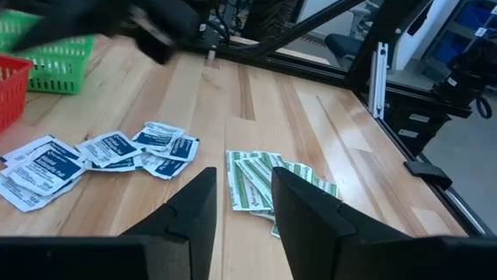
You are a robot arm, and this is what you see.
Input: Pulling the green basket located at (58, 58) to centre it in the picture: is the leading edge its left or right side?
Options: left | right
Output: right
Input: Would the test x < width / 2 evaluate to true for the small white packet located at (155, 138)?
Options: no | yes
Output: yes
